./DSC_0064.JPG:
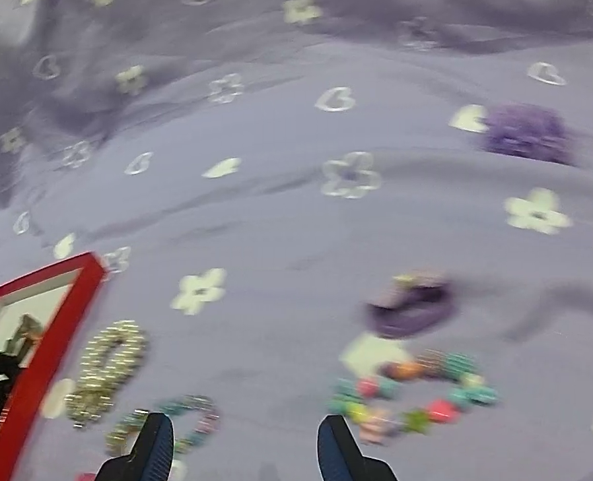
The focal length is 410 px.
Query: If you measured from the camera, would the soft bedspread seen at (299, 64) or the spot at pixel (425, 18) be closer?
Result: Going with the spot at pixel (425, 18).
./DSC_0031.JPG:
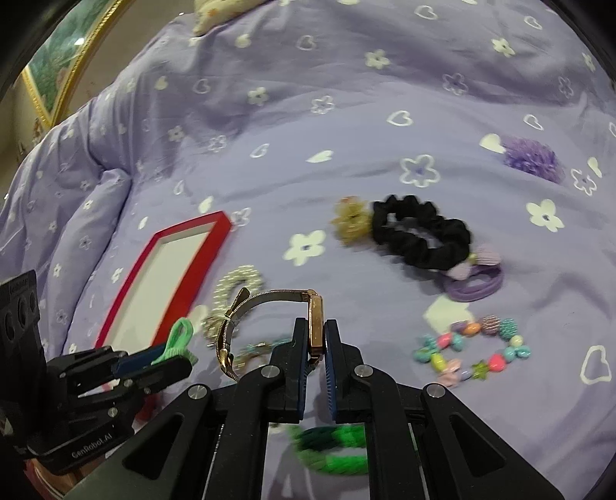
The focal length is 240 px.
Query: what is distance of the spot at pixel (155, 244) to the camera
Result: About 15.3 inches.
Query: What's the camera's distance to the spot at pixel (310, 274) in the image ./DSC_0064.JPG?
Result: The camera is 10.4 inches from the spot at pixel (310, 274) in the image ./DSC_0064.JPG.
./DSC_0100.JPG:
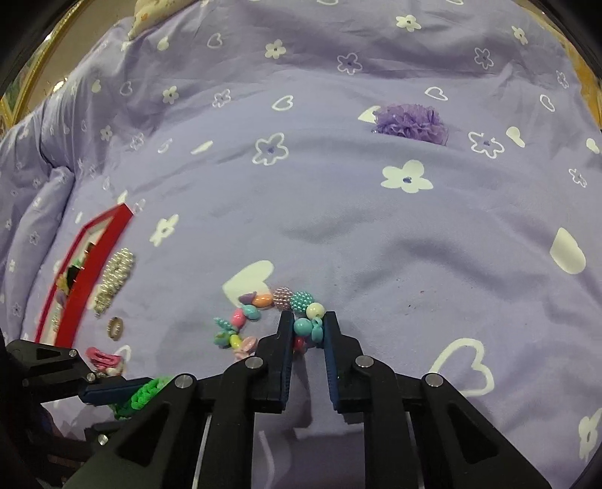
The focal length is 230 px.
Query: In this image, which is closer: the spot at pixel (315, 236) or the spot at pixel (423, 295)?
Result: The spot at pixel (423, 295) is closest.
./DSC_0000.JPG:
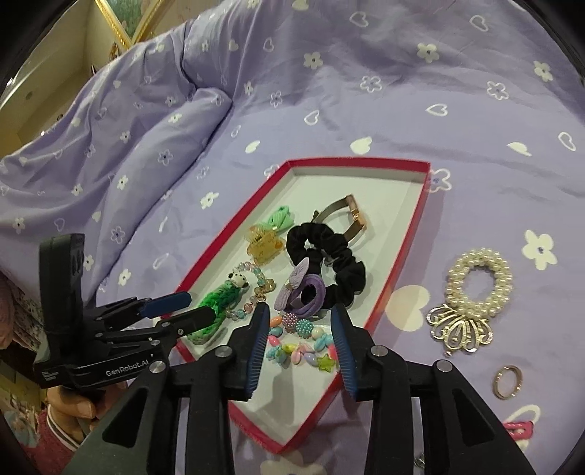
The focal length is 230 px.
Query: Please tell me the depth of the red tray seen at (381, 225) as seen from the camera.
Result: 8.2 inches from the camera.
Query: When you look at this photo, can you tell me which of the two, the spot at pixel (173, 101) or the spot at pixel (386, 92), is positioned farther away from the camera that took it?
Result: The spot at pixel (173, 101) is the more distant one.
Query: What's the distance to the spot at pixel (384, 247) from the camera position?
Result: Maybe 7.6 inches.
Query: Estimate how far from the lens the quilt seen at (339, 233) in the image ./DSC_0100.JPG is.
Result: Roughly 6.1 inches.
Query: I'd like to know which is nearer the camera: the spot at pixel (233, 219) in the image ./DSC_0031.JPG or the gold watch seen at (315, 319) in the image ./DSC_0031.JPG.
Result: That would be the gold watch seen at (315, 319) in the image ./DSC_0031.JPG.
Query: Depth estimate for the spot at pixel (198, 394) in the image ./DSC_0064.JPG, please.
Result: I'd estimate 8.7 inches.
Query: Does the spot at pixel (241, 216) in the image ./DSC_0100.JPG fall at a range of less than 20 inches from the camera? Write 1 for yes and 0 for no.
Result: 1
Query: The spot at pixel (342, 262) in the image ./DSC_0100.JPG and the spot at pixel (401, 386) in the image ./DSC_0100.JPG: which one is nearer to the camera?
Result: It's the spot at pixel (401, 386) in the image ./DSC_0100.JPG.
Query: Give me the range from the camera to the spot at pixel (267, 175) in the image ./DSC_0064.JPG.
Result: Roughly 14.2 inches.
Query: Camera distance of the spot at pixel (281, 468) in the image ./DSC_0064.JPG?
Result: Estimated at 6.8 inches.
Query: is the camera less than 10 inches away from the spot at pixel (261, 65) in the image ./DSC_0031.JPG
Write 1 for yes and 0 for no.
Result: 0
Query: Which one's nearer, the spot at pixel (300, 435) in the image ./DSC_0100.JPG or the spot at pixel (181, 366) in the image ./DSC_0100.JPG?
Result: The nearer one is the spot at pixel (300, 435) in the image ./DSC_0100.JPG.
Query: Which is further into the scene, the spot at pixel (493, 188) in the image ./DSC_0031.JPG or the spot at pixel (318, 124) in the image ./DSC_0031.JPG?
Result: It's the spot at pixel (318, 124) in the image ./DSC_0031.JPG.
